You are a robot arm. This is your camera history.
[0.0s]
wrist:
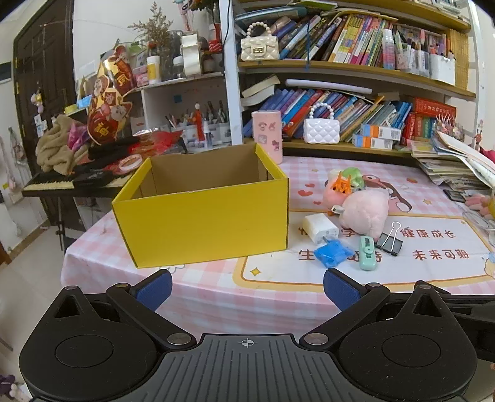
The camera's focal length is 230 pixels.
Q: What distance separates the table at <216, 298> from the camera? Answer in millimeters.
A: approx. 289 millimeters
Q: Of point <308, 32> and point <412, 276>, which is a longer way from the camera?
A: point <308, 32>
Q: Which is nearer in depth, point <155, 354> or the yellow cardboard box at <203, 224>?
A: point <155, 354>
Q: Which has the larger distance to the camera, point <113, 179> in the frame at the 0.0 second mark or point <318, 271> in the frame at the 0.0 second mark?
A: point <113, 179> in the frame at the 0.0 second mark
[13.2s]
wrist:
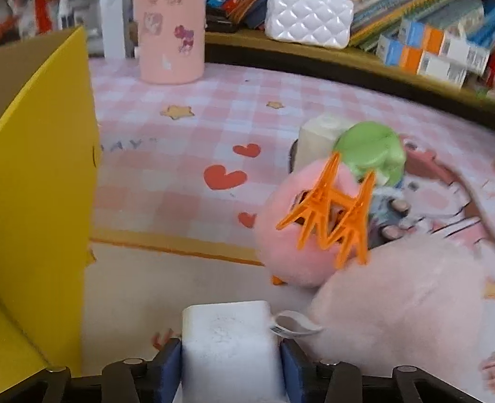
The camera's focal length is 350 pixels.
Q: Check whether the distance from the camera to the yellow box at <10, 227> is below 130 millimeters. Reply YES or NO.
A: YES
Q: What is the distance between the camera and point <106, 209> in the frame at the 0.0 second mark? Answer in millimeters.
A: approx. 1156 millimeters
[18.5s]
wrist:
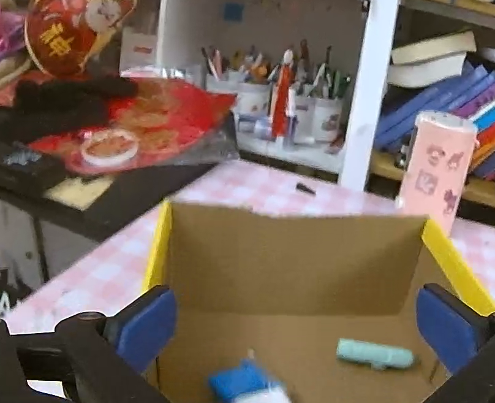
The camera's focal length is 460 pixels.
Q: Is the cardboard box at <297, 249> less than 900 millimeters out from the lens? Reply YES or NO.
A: YES
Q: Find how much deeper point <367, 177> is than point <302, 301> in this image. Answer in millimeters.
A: approx. 294 millimeters
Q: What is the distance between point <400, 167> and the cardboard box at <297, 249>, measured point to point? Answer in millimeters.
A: approx. 377 millimeters
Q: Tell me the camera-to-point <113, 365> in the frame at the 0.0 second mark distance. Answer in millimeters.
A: approx. 42 millimeters
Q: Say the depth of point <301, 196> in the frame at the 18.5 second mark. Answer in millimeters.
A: approx. 673 millimeters
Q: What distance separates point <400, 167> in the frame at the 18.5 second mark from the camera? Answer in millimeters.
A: approx. 701 millimeters
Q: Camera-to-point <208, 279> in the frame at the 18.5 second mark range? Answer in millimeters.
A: approx. 408 millimeters
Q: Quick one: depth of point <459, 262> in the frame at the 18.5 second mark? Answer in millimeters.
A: approx. 329 millimeters
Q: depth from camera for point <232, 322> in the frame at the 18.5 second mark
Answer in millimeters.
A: approx. 419 millimeters
